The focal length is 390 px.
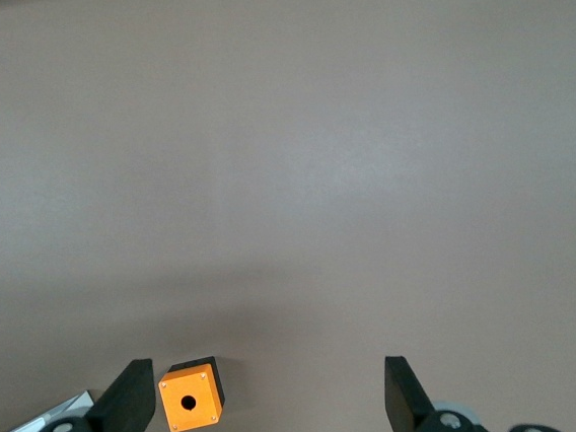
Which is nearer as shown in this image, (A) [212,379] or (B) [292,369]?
(A) [212,379]

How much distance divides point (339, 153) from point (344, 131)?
0.036 metres

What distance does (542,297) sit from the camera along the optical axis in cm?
61.5

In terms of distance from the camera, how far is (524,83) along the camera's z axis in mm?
606

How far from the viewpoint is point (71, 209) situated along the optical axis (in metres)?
0.624

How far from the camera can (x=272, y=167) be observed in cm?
61.7

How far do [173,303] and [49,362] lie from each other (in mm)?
225

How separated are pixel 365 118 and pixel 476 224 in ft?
0.797

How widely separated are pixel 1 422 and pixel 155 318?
0.994 feet

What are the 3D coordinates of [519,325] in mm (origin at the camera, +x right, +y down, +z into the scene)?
(373, 175, 617)

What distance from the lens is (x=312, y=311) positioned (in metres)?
0.622

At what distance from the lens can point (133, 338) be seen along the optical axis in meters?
0.628

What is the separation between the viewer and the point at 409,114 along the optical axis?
61.1 centimetres

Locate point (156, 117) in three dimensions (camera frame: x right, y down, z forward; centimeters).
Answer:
(-20.5, -15.5, 61.8)

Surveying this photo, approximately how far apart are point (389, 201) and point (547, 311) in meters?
0.311

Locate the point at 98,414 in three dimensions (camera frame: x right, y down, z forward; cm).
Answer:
(-5.6, 5.8, 11.5)

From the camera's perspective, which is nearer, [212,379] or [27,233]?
[212,379]

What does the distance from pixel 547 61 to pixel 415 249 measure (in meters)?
0.361

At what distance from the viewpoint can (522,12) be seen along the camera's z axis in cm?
60.3

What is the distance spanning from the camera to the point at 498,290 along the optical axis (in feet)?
2.021
